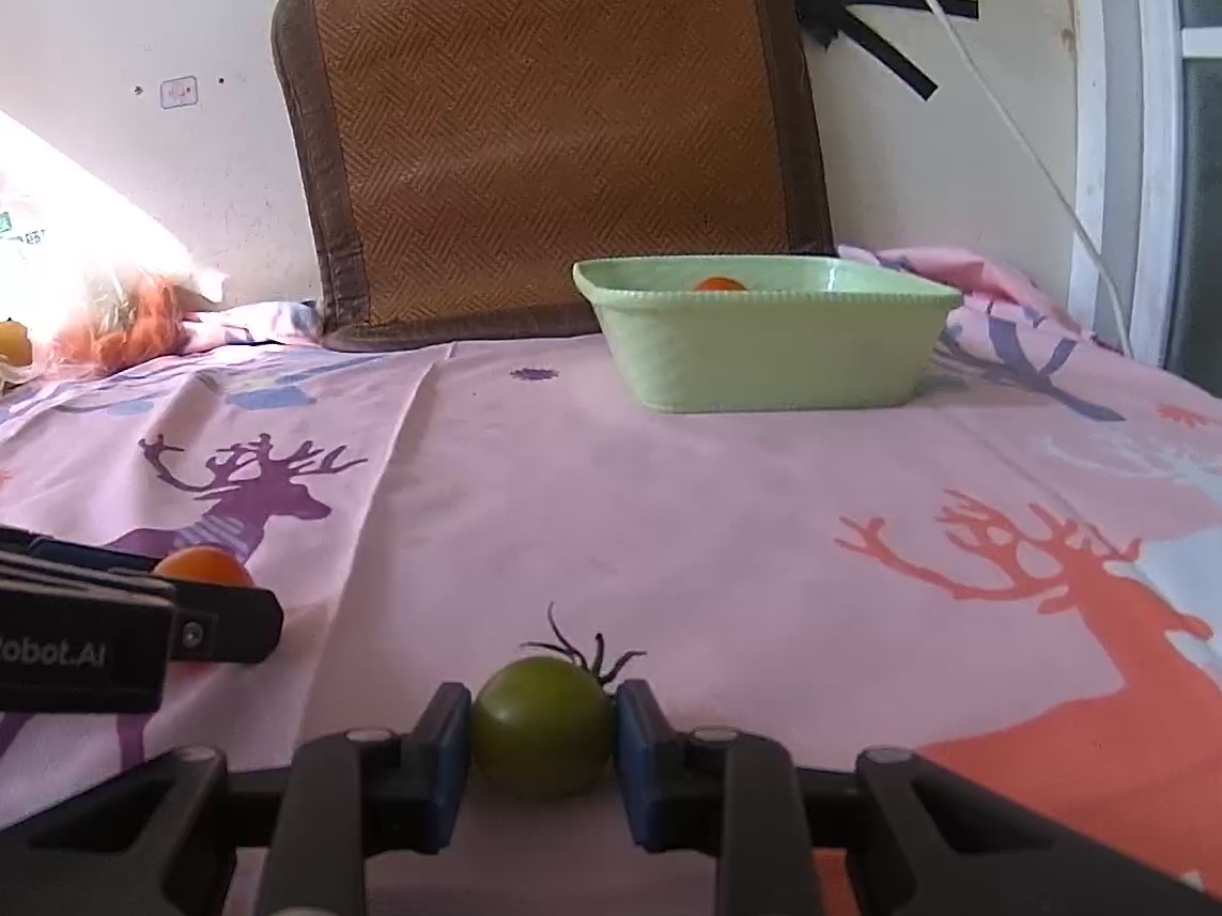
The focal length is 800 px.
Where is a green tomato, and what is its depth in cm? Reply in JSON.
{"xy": [541, 717], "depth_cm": 12.9}
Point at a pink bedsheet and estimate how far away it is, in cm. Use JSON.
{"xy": [1064, 573], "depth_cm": 20.3}
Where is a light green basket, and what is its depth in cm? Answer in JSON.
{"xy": [825, 331], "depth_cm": 31.2}
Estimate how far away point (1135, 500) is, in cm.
23.7
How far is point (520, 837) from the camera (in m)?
0.135
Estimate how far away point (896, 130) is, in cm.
53.6
